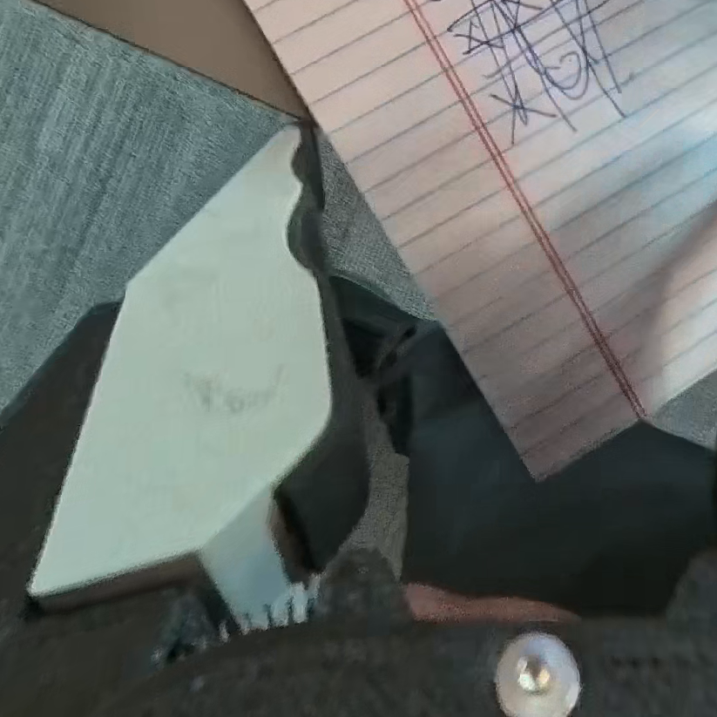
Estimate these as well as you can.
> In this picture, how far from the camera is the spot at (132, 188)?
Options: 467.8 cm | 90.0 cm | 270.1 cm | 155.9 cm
90.0 cm
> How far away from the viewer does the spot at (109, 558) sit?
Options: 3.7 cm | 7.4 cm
7.4 cm
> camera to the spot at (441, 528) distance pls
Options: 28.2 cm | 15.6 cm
28.2 cm
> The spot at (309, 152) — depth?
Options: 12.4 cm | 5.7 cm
12.4 cm
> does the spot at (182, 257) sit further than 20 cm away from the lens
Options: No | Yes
No
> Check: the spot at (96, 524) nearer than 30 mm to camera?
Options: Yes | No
No
